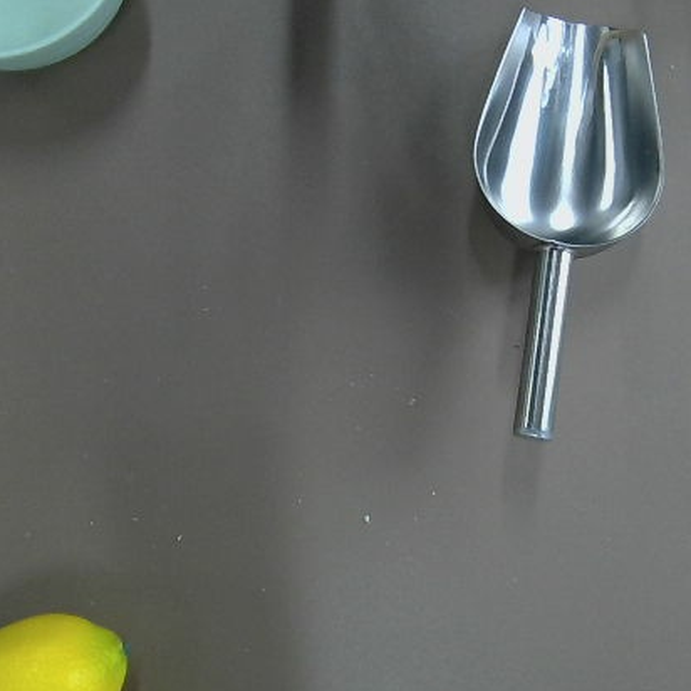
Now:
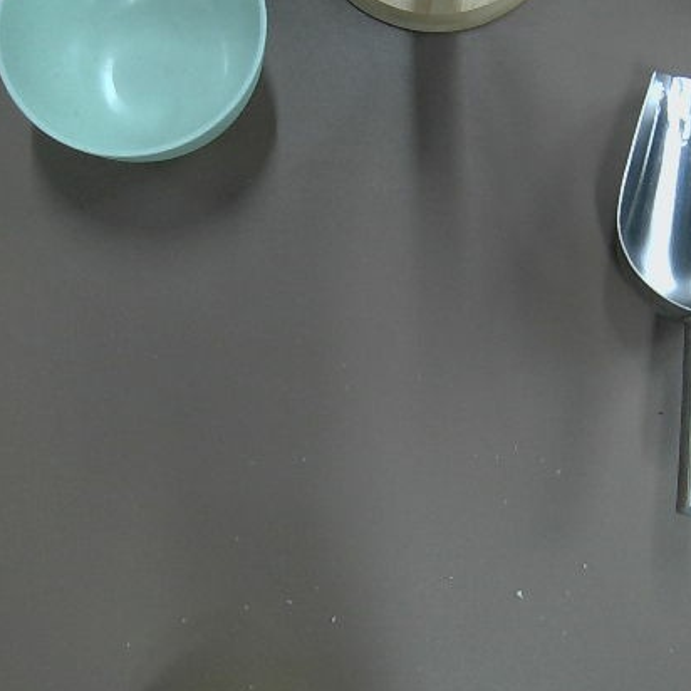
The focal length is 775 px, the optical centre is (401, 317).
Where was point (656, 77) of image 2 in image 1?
[524, 16]
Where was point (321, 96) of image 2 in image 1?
[196, 19]
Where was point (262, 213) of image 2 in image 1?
[130, 133]
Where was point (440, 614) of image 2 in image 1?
[287, 537]
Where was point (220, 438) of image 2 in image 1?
[75, 355]
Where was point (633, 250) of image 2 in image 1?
[490, 182]
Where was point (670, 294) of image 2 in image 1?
[523, 225]
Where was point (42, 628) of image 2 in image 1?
out of view
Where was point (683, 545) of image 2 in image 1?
[532, 477]
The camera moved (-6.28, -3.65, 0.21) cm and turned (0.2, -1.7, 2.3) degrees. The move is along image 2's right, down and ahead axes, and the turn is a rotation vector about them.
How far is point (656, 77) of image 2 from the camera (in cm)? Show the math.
Same point in image 1: (524, 16)
Lens distortion: small
Without the rotation = (524, 16) rotated by (-0.2, 1.7, -2.3) degrees = (535, 12)
Disparity in x = 535 - 656 = -121 px
Pixels from centre = 535 - 401 = 134 px
Depth = (focal length * move right - pixels from centre * move ahead) / disparity = (775 * (-6.28) - 134 * 0.21) / (-121) = (-4867 - 28.14) / (-121) = -4895.14 / (-121) = 40.5 cm
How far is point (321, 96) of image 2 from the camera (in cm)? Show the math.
Same point in image 1: (196, 19)
Lens distortion: small
Without the rotation = (196, 19) rotated by (-0.2, 1.7, -2.3) degrees = (209, 32)
Disparity in x = 209 - 321 = -112 px
Pixels from centre = 209 - 401 = -192 px
Depth = (focal length * move right - pixels from centre * move ahead) / disparity = (775 * (-6.28) - (-192) * 0.21) / (-112) = (-4867 - (-40.32)) / (-112) = -4826.68 / (-112) = 43.1 cm
